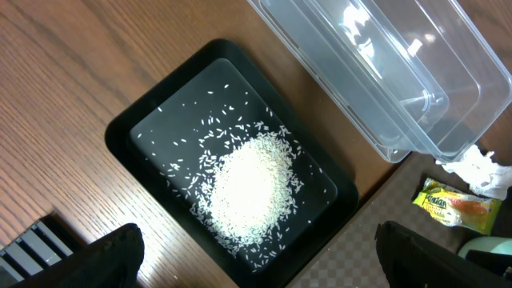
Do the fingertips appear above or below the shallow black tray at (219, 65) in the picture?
Below
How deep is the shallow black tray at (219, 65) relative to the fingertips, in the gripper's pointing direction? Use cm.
Approximately 27.7cm
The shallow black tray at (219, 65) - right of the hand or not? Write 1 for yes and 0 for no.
0
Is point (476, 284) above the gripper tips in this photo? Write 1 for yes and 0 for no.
0
